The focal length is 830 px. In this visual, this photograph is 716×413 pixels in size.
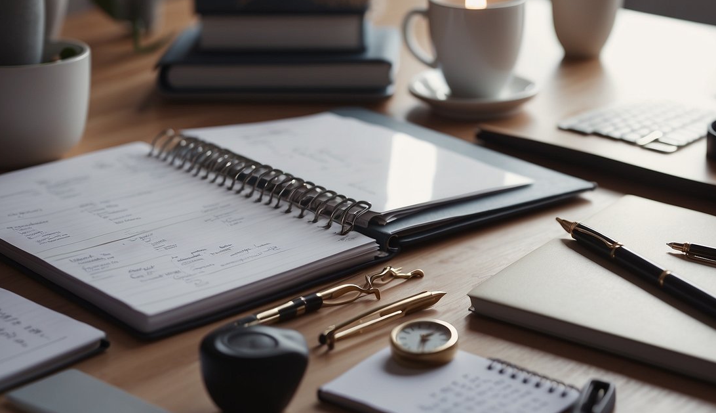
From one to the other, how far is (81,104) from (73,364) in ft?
1.53

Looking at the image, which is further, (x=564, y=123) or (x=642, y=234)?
(x=564, y=123)

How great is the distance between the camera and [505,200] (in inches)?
33.1

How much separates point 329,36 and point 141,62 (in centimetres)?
36

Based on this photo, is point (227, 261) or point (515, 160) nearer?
point (227, 261)

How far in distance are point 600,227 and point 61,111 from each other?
2.01ft

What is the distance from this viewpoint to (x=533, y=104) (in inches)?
45.9

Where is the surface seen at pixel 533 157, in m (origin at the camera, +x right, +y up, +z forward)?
(0.21, 0.06, 1.00)

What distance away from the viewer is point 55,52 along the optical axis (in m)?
1.04

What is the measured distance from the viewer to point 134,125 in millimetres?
1119

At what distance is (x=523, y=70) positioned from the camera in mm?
1331

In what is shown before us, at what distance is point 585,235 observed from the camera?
2.38 feet

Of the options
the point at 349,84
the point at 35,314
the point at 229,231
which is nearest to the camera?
the point at 35,314

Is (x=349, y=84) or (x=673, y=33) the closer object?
(x=349, y=84)

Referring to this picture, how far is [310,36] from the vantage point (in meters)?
1.25

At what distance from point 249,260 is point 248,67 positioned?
0.58 metres

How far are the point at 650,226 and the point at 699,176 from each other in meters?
0.15

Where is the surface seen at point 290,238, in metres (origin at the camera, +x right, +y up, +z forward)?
(-0.06, -0.03, 0.75)

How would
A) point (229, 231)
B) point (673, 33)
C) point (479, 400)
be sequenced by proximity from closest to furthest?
1. point (479, 400)
2. point (229, 231)
3. point (673, 33)

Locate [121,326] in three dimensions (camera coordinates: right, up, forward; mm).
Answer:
(-181, -92, 645)

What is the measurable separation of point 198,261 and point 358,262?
0.14 meters

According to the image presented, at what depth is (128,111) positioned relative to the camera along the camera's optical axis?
1.18 metres

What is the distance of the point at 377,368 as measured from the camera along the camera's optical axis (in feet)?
1.91
